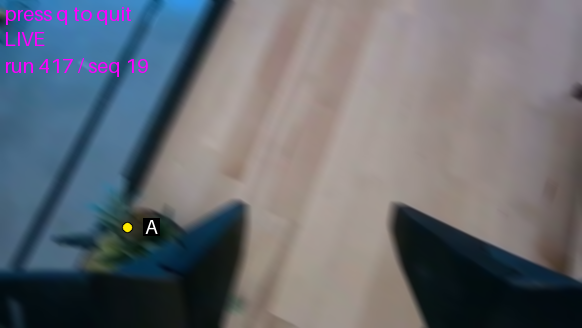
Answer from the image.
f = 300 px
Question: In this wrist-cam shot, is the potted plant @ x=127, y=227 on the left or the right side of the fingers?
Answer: Left, no doubt.

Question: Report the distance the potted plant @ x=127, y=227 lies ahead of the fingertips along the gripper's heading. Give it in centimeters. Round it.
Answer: Roughly 16 cm ahead of the tips.

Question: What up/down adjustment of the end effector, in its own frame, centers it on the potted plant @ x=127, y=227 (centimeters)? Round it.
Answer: 10 cm down relative to the gripper axis.

